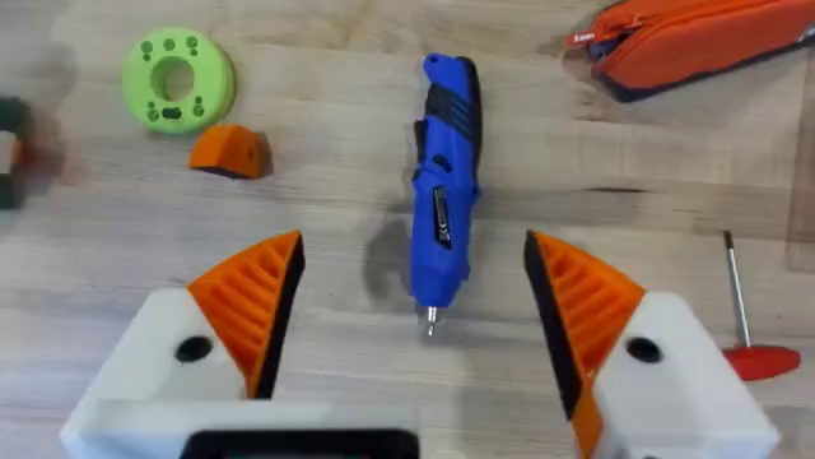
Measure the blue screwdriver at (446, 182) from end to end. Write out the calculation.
Real size ≈ 19.8 cm
Endpoints: (443, 308), (450, 57)
Size in pixels = √((450 − 443)² + (308 − 57)²) = 251 px
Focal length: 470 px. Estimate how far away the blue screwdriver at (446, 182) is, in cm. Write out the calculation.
Depth = focal length × real size ÷ size in pixels = 470 × 19.8 ÷ 251 = 37.1 cm
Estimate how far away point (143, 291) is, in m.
0.41
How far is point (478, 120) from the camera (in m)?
0.37
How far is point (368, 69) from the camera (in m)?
0.40
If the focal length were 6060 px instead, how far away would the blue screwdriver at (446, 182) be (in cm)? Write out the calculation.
Depth = focal length × real size ÷ size in pixels = 6060 × 19.8 ÷ 251 = 478.0 cm
